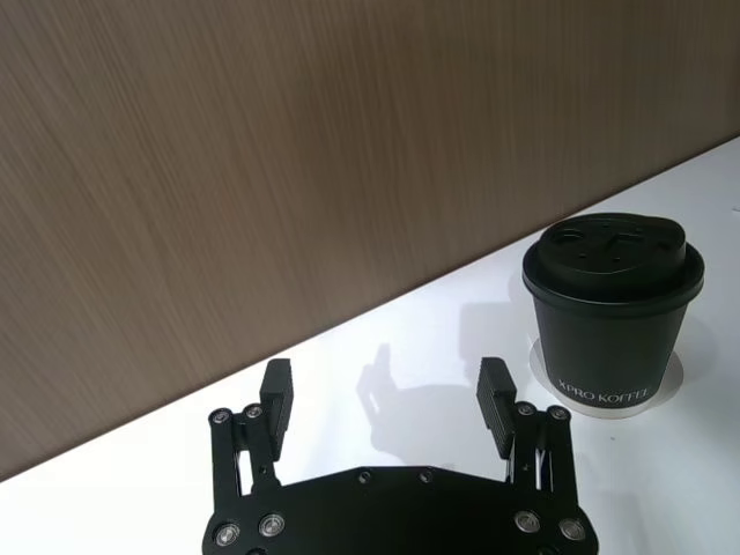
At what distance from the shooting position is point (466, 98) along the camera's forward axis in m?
0.40

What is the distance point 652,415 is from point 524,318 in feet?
0.42

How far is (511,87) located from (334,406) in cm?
32.1

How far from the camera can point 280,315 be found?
39.1 centimetres

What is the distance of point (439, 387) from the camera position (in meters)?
0.33

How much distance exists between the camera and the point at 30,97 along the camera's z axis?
0.865 feet

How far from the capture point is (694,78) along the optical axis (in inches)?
20.50

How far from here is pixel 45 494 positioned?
29.6 cm

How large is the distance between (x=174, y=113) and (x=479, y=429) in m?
0.28

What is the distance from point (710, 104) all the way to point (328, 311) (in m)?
0.53

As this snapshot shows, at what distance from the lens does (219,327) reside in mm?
370

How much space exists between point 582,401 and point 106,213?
1.074 feet

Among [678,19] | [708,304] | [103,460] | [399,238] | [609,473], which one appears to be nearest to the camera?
[609,473]

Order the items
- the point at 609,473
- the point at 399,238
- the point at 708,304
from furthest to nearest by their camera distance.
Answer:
the point at 399,238
the point at 708,304
the point at 609,473

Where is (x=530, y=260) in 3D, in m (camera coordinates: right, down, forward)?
(0.084, -0.010, 0.236)

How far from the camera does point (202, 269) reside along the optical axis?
0.35 metres

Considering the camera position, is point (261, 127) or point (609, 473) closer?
point (609, 473)

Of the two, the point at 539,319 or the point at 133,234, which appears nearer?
the point at 539,319

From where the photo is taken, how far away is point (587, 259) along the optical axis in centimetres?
22.1

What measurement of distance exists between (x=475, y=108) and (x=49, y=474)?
43.8cm

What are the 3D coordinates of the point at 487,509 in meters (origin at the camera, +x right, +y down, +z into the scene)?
(0.030, 0.058, 0.115)

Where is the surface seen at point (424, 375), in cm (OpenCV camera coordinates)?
(4.2, 7.1, 34.2)

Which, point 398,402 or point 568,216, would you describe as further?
point 568,216
